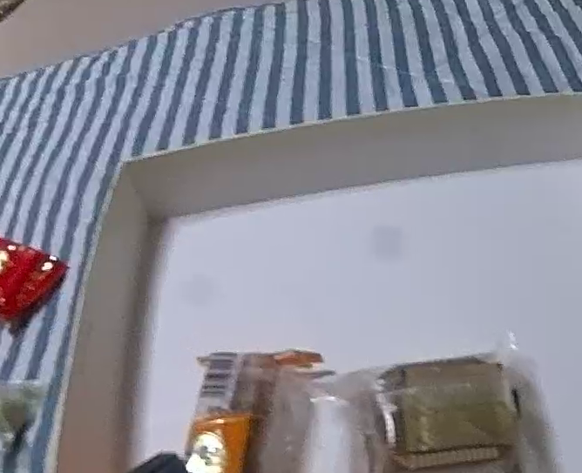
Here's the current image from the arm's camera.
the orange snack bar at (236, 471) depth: 26 cm
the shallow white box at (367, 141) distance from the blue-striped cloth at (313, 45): 20 cm
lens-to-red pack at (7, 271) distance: 42 cm
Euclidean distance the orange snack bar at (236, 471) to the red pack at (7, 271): 25 cm
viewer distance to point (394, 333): 33 cm
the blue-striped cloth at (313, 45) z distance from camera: 57 cm
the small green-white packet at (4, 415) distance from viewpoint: 33 cm
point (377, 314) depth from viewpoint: 34 cm
